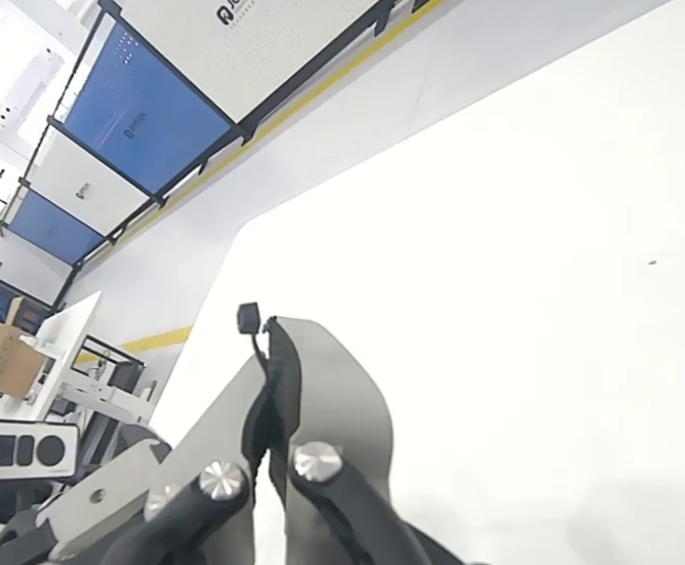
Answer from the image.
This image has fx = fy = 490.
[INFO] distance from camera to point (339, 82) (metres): 2.52
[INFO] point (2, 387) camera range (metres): 1.37
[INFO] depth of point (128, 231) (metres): 4.16
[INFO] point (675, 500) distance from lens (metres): 0.21
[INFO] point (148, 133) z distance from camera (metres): 3.38
